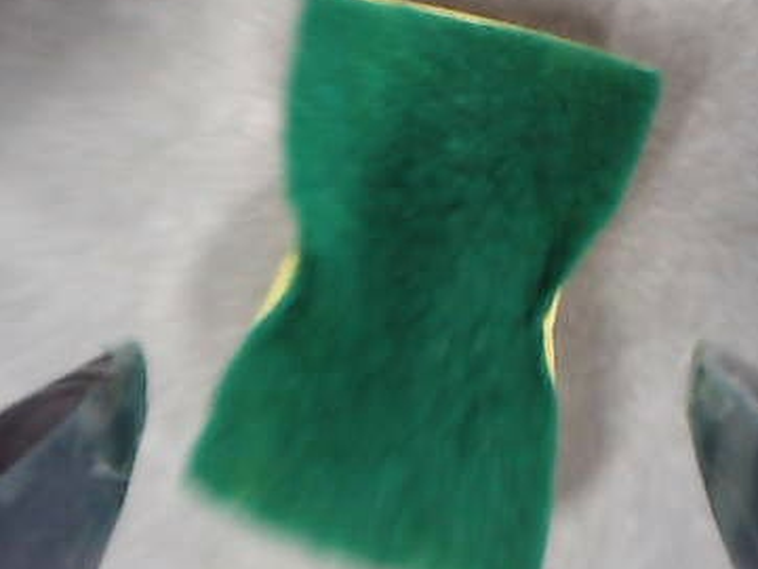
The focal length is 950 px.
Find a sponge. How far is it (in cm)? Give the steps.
Location: (466, 146)
Edge pixels: (354, 557), (487, 22)
Span in pixels = sqrt((487 - 354)^2 + (557 - 22)^2) = 551 px
Physical span: about 9.9 cm
Depth = focal length * physical span / span in pixels = 950 * 9.9 / 551 = 17.1 cm
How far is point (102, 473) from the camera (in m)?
0.115
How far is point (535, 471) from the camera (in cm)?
17.1
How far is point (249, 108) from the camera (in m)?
0.208
